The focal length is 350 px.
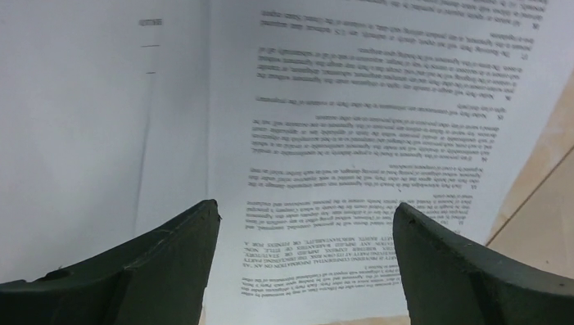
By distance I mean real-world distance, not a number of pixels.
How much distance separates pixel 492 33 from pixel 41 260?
30.1 centimetres

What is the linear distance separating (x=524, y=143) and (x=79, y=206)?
0.941 feet

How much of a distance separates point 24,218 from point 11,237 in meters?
0.016

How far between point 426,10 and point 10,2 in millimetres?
202

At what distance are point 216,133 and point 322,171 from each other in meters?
0.068

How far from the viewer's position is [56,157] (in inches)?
7.65

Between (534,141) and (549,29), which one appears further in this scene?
(534,141)

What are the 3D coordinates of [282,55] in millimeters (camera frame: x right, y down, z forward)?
(-2, -57, 189)

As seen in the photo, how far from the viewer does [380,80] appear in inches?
7.96

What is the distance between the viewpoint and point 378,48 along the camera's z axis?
19.5 cm

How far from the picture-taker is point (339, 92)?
0.202 meters

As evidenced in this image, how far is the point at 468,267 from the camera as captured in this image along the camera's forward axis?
0.080m

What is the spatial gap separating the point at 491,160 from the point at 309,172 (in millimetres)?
128

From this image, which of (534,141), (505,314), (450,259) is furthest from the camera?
(534,141)

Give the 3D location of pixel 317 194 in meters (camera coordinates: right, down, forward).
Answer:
(0.020, 0.020, 0.227)

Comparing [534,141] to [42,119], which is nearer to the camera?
[42,119]

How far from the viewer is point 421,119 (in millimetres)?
216

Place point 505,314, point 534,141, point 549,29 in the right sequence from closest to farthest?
1. point 505,314
2. point 549,29
3. point 534,141

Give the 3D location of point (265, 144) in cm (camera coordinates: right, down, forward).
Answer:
(-1.2, -1.0, 20.8)

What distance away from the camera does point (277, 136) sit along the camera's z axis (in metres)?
0.207

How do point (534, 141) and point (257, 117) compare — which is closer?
point (257, 117)

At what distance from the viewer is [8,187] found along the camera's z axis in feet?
0.648

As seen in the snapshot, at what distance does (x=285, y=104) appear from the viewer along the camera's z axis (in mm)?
200
